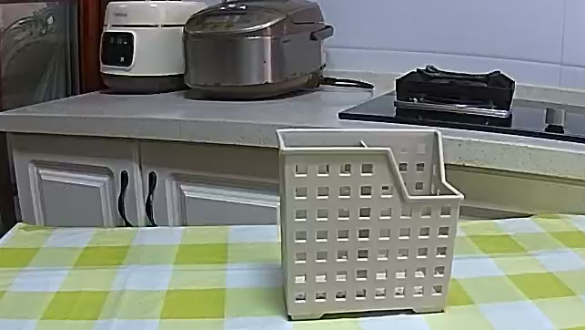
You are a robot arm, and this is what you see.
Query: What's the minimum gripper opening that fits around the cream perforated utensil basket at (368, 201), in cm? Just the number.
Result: 14.5
